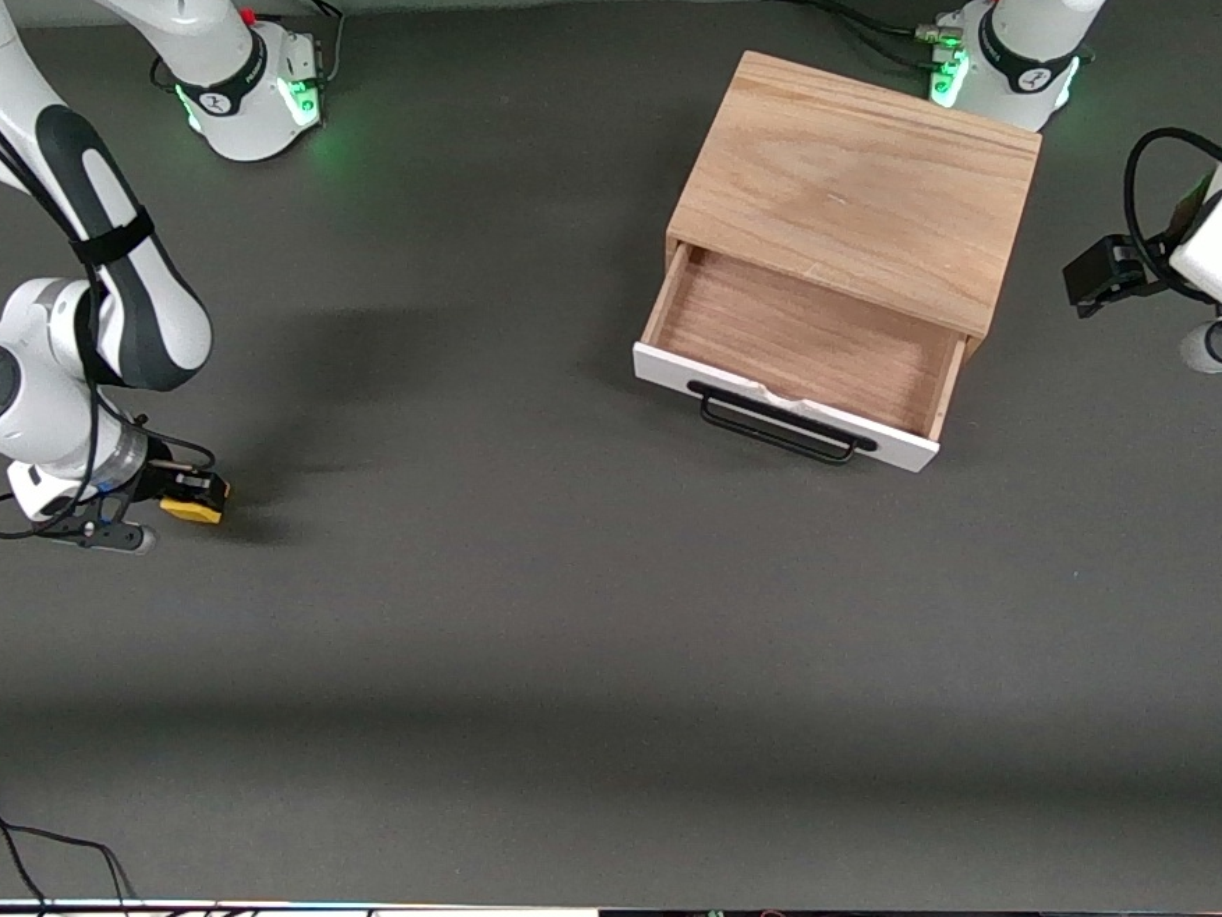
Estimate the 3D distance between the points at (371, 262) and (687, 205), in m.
0.459
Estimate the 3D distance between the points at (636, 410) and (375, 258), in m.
0.407
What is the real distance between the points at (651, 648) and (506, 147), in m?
0.695
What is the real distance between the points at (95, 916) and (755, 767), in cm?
70.9
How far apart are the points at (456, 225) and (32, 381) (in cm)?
58.9
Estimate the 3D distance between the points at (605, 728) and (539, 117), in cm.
80.7
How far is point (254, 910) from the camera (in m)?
0.946
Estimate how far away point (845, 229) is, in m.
0.949
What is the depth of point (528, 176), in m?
1.233
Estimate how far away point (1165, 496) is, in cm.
104.6
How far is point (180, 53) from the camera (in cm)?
108.6
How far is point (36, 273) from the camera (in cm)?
121.9
